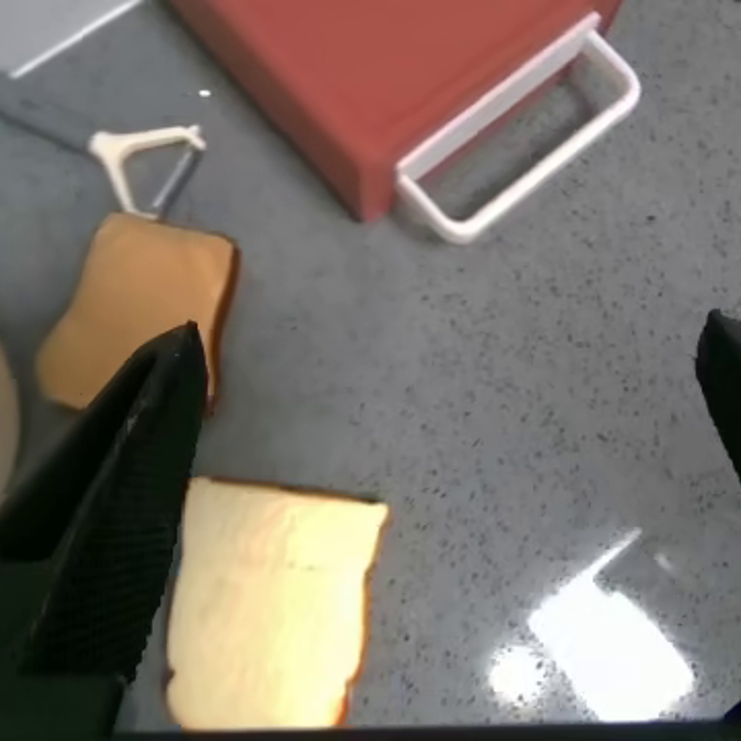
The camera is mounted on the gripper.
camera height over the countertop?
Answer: The camera is at 382 mm.
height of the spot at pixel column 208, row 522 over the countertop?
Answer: Its height is 19 mm.
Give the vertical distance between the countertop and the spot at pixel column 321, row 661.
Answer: It's 20 mm up.
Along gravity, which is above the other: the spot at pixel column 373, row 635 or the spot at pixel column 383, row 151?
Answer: It's the spot at pixel column 383, row 151.
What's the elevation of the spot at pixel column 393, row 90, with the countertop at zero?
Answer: It's 73 mm up.
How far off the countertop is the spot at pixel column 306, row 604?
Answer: Its height is 20 mm.
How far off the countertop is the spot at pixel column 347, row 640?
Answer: It's 20 mm up.
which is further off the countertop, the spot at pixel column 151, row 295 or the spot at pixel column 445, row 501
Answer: The spot at pixel column 151, row 295 is higher.
